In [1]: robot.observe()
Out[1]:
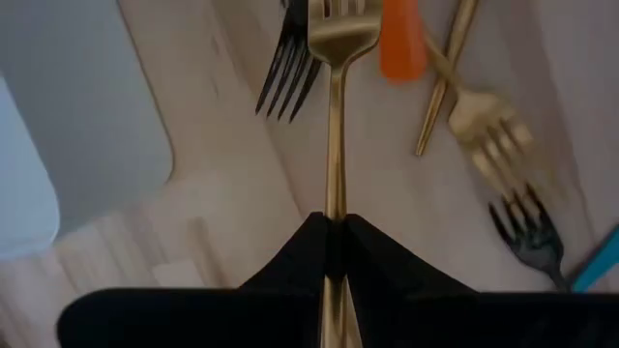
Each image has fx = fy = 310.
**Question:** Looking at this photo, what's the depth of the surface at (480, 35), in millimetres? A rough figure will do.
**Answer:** 140 millimetres

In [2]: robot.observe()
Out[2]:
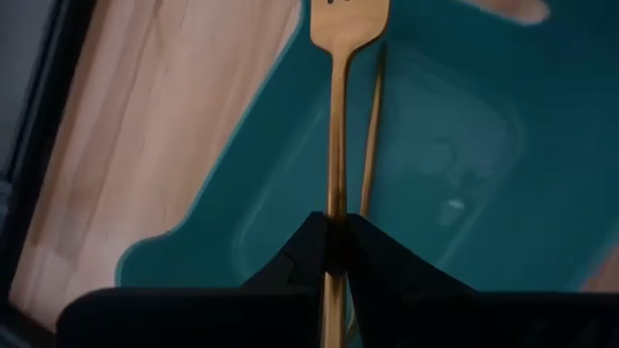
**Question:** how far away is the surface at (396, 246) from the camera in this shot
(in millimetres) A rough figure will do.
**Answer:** 79 millimetres

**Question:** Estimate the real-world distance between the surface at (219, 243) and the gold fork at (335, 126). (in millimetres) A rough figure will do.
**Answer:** 140 millimetres

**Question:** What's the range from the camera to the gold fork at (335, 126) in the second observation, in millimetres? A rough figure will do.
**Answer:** 96 millimetres

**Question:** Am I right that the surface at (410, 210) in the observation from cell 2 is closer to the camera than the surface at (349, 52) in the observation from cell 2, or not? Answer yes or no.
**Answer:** no

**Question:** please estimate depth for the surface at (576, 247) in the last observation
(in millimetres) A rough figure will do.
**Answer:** 157 millimetres

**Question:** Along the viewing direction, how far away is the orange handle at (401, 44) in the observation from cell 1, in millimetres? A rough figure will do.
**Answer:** 141 millimetres

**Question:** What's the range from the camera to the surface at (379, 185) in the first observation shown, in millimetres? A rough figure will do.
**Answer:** 170 millimetres

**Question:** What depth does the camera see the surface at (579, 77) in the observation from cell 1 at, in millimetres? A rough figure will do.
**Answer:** 134 millimetres

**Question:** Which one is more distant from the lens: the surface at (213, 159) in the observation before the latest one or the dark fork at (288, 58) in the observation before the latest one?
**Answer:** the surface at (213, 159) in the observation before the latest one

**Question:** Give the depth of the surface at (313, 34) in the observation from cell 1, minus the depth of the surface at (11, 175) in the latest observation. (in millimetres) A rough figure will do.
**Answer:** -149 millimetres

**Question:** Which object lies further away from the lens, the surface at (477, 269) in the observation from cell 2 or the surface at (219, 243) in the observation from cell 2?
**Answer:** the surface at (219, 243) in the observation from cell 2

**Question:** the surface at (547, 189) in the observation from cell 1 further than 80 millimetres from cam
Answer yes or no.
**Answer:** yes

